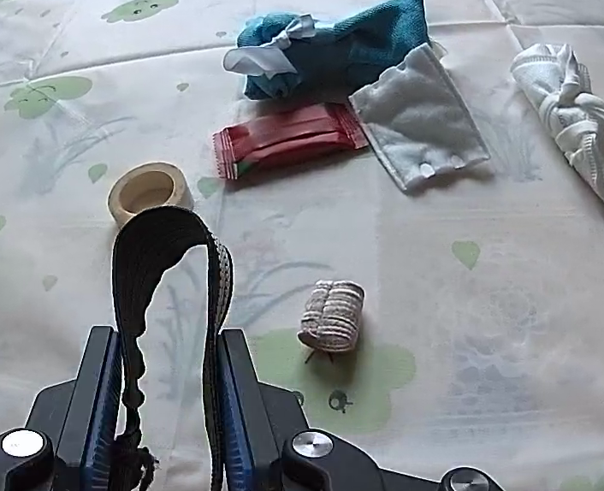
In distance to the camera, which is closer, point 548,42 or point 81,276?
point 81,276

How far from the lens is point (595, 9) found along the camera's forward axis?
0.298 metres

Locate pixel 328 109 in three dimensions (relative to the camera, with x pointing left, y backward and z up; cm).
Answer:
(-1.4, -25.0, 6.5)

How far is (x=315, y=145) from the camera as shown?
23.5cm

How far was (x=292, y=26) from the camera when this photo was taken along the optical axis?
248mm

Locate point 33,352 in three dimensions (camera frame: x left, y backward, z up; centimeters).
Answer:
(10.5, -18.9, -4.5)

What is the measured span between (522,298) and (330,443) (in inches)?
5.03

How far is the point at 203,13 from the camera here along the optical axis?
348mm

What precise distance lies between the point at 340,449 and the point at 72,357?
0.142m

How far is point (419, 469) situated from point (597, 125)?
15.4 centimetres

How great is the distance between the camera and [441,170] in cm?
22.1

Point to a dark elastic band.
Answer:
(171, 286)

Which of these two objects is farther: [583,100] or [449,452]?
[583,100]

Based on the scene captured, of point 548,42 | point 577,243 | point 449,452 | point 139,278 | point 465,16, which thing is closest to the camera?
point 139,278

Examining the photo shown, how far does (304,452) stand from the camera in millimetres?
79

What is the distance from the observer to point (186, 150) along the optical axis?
256 millimetres

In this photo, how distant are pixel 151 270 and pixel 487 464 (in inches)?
4.67

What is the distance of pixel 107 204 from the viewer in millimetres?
239

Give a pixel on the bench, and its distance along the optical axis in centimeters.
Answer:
(547, 397), 16.0 centimeters
